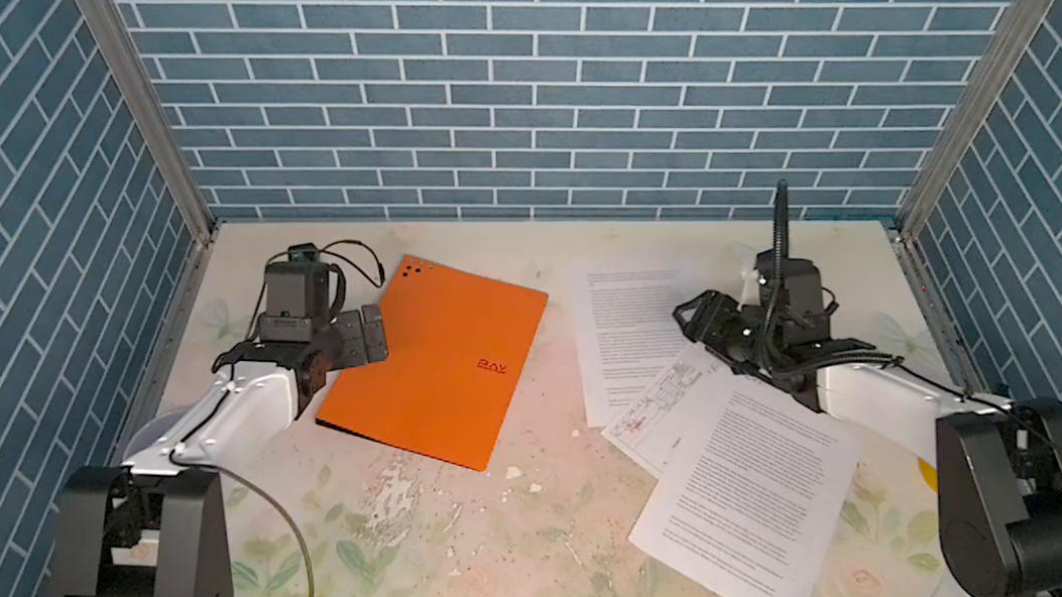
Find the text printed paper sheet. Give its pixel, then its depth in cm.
(739, 505), 92.8 cm
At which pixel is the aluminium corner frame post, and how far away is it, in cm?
(1015, 54), 101.7 cm
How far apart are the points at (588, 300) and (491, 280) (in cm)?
15.6
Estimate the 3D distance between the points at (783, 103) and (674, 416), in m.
0.495
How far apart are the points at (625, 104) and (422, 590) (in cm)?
72.0
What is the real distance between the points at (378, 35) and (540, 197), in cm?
37.2
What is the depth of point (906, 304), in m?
1.153
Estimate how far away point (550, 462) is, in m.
0.962
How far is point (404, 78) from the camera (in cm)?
107.1
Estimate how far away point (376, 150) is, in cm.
117.1
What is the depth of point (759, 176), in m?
1.213
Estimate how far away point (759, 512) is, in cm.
91.9
